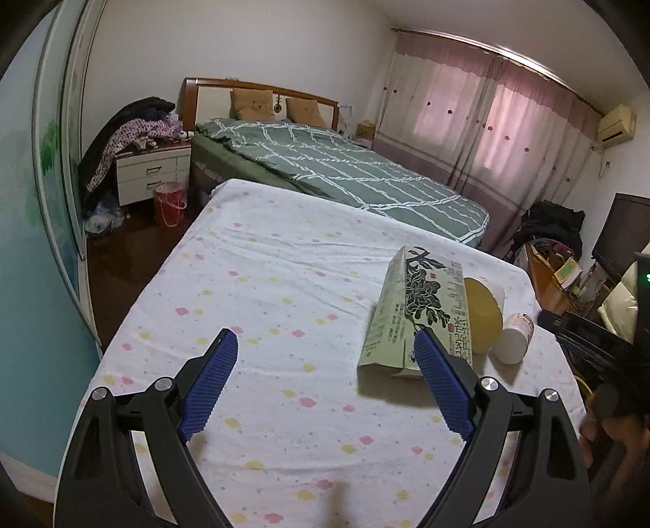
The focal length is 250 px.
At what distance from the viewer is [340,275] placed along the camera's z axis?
276mm

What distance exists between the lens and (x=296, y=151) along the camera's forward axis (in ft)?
5.12

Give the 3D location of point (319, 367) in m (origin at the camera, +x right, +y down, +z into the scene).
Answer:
(-0.002, 0.076, 0.179)

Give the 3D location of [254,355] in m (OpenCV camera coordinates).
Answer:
(-0.051, 0.065, 0.172)

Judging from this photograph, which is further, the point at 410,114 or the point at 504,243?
the point at 410,114

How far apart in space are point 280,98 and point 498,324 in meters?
2.62

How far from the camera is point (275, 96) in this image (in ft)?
6.61

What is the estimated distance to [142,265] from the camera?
45.94 inches

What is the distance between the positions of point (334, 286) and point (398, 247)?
143mm

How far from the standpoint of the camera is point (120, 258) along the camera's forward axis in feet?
3.75

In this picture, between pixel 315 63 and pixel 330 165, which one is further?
pixel 315 63

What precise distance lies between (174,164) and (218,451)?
1.87 meters

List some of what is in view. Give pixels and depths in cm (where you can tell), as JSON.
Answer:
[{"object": "red bucket", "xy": [169, 203], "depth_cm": 139.8}, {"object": "flowered tablecloth", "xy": [284, 284], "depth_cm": 24.1}, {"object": "green printed carton", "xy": [419, 315], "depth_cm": 18.9}, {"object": "green-covered bed", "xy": [337, 171]}, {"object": "nightstand", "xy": [150, 171], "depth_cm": 133.0}, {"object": "white paper cup", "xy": [482, 315], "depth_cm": 21.1}]

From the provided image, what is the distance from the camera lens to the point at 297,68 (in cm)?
200.1

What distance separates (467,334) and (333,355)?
0.12 m

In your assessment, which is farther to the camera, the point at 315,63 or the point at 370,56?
the point at 370,56

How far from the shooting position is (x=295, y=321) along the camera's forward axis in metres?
0.21

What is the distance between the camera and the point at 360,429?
144mm
